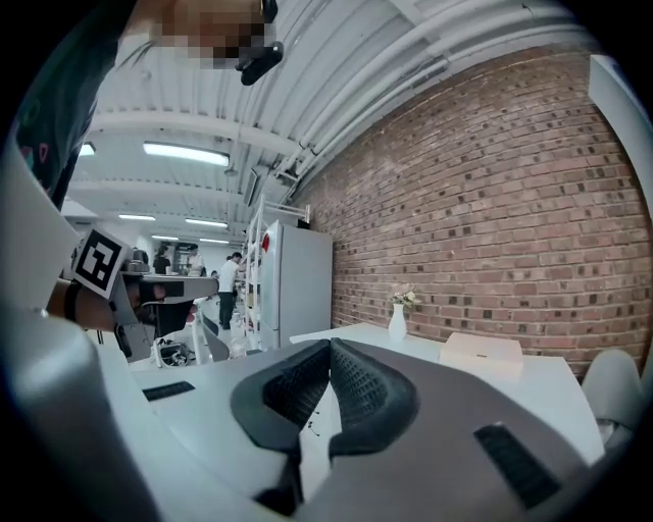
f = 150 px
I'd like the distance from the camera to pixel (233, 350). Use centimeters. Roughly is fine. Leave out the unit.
92

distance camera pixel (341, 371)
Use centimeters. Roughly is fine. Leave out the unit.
9

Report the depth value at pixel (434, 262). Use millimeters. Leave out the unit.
795

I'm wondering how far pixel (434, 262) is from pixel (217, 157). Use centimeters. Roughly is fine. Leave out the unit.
263

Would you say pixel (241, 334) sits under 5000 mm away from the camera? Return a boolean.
true

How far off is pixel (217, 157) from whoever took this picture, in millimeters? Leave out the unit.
1577

